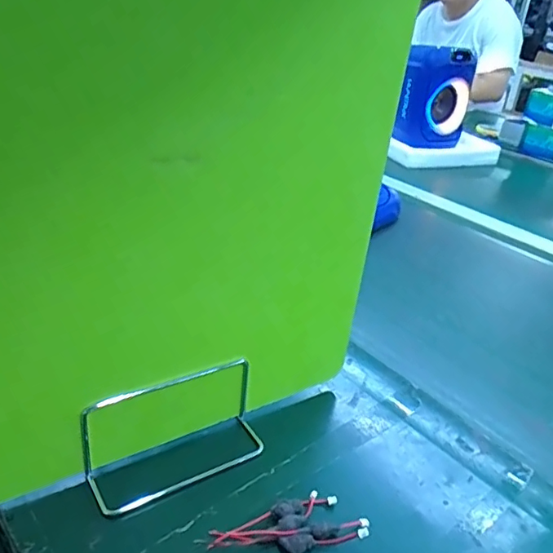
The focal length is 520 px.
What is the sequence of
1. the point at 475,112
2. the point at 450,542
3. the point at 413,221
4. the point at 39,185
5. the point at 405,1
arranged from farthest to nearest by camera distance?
1. the point at 475,112
2. the point at 413,221
3. the point at 450,542
4. the point at 405,1
5. the point at 39,185

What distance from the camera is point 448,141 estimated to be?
1.277 m

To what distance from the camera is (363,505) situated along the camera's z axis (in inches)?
17.13

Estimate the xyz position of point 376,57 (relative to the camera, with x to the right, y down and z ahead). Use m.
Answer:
(0.074, -0.161, 0.383)

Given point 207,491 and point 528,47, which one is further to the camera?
point 528,47

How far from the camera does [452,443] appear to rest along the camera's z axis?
50.9cm

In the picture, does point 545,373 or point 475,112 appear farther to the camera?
point 475,112

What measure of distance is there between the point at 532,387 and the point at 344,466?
0.889 feet

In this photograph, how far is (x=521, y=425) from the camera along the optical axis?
54.6 centimetres

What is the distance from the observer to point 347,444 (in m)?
0.492

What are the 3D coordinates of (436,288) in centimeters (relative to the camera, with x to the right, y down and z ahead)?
(24.3, 1.8, 78.8)

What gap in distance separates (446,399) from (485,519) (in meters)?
0.148

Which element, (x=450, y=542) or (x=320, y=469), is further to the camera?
(x=320, y=469)

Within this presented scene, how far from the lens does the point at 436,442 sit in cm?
50.9

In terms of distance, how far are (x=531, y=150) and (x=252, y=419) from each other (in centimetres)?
110.8

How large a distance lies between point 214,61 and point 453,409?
0.442 m

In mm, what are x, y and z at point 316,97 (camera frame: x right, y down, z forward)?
(29, -127, 369)

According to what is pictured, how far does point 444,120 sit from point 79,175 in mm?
1156

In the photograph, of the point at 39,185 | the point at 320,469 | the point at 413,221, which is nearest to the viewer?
the point at 39,185

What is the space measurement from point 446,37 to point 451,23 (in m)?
0.041

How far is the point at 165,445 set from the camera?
0.466 m

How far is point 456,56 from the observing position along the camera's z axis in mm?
1144

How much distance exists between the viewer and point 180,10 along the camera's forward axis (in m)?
0.197
